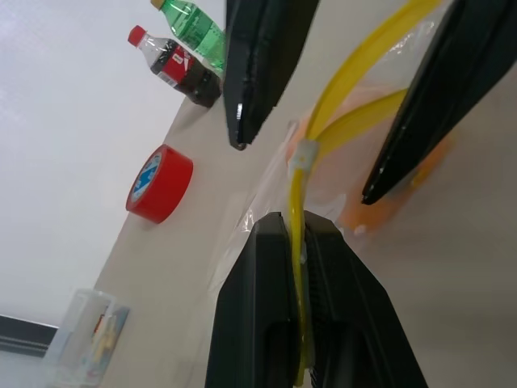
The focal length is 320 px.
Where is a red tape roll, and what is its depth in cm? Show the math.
Location: (160, 185)
Endpoints: (143, 217), (178, 153)
Span in pixels = sqrt((178 - 143)^2 + (217 - 153)^2) = 73 px
Physical span: about 9.8 cm
Distance from the camera = focal length * physical span / span in pixels = 320 * 9.8 / 73 = 43.0 cm
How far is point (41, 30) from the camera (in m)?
0.60
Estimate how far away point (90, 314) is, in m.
0.37
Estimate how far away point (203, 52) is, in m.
0.51
